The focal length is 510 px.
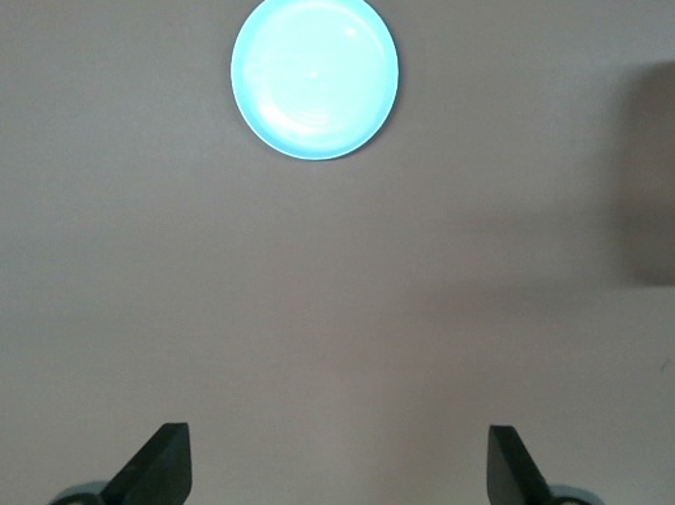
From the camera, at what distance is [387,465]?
656 millimetres

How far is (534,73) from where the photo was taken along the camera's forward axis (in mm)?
550

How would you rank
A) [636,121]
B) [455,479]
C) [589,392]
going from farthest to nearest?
1. [455,479]
2. [589,392]
3. [636,121]

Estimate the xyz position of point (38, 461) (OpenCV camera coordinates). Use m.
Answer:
(-0.408, 0.287, 0.708)

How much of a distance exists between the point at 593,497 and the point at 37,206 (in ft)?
2.631

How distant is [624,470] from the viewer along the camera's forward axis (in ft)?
2.049

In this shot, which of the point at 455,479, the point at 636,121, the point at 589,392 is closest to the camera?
the point at 636,121

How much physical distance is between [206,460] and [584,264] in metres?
0.548

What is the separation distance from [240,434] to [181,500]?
0.557 meters

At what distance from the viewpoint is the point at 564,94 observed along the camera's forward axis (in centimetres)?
55.1

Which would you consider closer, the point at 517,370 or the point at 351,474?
the point at 517,370

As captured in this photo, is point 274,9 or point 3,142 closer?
point 274,9

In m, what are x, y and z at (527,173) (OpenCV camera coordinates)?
(0.219, -0.091, 0.571)

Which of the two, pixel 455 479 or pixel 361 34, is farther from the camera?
pixel 455 479

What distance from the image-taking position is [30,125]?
622 millimetres

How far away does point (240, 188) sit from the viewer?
0.609 m

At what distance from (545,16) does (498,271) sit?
0.288 meters

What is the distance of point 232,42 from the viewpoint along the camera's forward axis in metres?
0.581

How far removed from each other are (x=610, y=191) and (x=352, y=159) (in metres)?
0.301

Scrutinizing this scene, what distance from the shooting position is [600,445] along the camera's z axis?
0.622m

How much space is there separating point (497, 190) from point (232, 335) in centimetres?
36.9

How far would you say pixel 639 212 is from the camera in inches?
22.24

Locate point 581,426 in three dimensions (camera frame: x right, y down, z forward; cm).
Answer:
(31.3, 22.3, 61.9)
